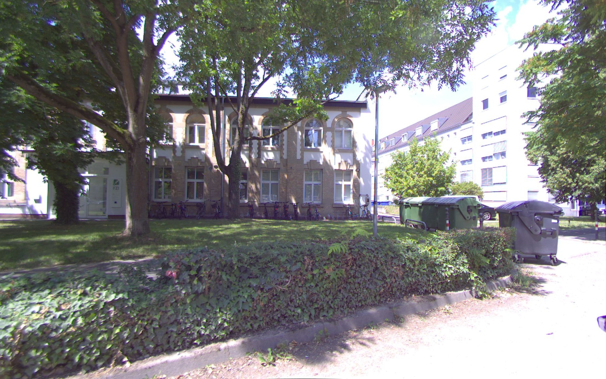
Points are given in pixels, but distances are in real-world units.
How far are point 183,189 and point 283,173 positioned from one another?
6.77 meters

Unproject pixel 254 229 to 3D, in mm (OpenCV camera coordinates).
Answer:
(-1716, 1239, 10524)

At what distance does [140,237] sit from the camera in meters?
7.62

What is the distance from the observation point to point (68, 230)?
9.51 m

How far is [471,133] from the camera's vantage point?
4521 centimetres

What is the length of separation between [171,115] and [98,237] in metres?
14.8

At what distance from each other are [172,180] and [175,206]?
113 inches

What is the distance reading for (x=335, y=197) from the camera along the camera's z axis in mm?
21572

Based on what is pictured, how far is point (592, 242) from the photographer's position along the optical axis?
10.2 m

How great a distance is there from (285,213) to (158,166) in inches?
430

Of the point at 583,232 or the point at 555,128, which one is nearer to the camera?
the point at 555,128

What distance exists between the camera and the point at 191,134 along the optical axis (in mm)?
25009

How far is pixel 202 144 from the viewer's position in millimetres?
20589

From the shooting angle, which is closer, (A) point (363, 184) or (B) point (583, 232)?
(B) point (583, 232)

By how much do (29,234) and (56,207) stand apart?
16.4 ft

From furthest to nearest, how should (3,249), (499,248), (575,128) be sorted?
1. (575,128)
2. (3,249)
3. (499,248)

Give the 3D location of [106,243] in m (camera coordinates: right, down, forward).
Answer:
(-4.54, 1.14, 7.09)

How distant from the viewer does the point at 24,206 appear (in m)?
17.8

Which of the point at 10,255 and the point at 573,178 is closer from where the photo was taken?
the point at 10,255

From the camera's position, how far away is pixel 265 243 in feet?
25.3

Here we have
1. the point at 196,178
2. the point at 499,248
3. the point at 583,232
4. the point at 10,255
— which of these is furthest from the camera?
the point at 196,178

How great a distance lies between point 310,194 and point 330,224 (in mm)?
8778

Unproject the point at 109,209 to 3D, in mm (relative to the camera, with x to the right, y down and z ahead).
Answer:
(-11437, 1000, 18145)
